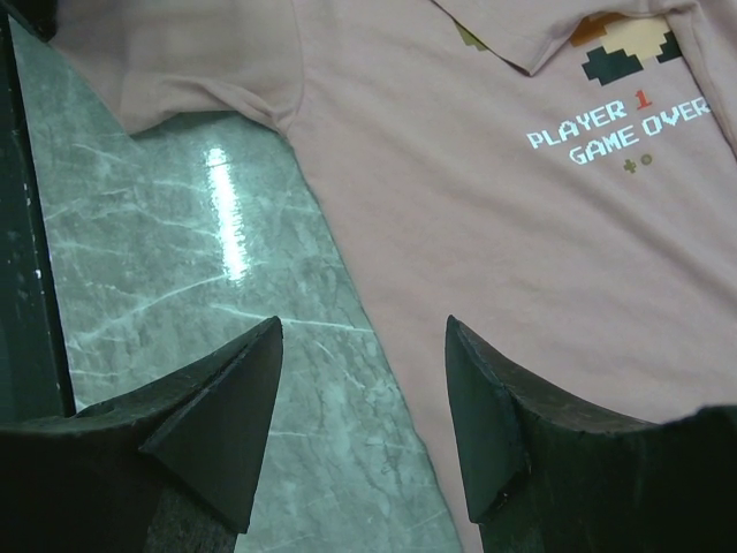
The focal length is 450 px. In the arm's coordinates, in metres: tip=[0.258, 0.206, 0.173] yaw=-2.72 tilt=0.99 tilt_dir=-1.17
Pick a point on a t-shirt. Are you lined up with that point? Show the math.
T-shirt: pixel (518, 164)
Where the gripper would land if it went straight down: (367, 328)
Offset right in the image ~ 0.107 m
Offset up in the image ~ 0.115 m
Image right, in the arm's axes = (cos(yaw), sin(yaw)) = (cos(-2.72), sin(-2.72)) = (-0.912, -0.409)
Image up, in the arm's axes = (-sin(yaw), cos(yaw)) = (0.409, -0.912)
Move = offset right * image right + offset up * image up = 0.107 * (-0.912, -0.409) + 0.115 * (0.409, -0.912) = (-0.051, -0.149) m
Goal = tip + move = (0.258, 0.206) + (-0.051, -0.149) = (0.207, 0.057) m
Distance to move = sqrt((-0.051)**2 + (-0.149)**2) = 0.157 m
Lined up (within 0.02 m)? 0.157 >= 0.02, so no
